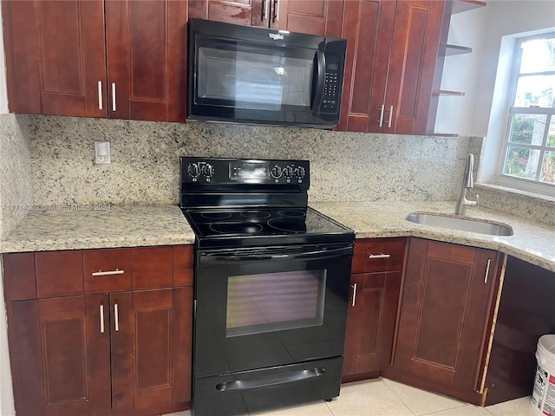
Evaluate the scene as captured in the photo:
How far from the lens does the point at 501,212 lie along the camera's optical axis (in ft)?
8.82

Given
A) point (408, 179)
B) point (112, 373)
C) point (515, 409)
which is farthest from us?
point (408, 179)

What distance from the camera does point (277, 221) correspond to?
2.13 metres

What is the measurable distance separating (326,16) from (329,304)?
142cm

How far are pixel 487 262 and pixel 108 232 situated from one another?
1747mm

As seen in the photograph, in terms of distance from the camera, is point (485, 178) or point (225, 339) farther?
point (485, 178)

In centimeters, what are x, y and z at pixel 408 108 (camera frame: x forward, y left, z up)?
(231, -73, 56)

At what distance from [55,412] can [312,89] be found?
6.07 feet

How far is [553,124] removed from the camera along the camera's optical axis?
2.56m

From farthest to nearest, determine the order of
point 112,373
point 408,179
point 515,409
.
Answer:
point 408,179 → point 515,409 → point 112,373

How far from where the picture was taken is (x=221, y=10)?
6.14 ft

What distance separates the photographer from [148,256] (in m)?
1.73

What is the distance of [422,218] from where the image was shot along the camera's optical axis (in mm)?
2613

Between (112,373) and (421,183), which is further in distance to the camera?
(421,183)

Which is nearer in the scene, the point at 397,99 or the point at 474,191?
the point at 397,99

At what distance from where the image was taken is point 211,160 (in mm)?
2268

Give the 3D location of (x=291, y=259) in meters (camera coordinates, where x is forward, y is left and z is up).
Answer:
(1.89, -0.07, -0.24)

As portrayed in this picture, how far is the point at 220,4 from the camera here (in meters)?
1.87

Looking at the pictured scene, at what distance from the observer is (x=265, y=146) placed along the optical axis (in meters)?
2.42

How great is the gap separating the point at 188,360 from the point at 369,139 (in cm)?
170

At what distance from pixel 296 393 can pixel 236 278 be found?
71 cm

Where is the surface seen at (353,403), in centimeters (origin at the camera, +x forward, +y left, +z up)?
(215, -40, -102)

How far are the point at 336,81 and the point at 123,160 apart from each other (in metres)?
1.18
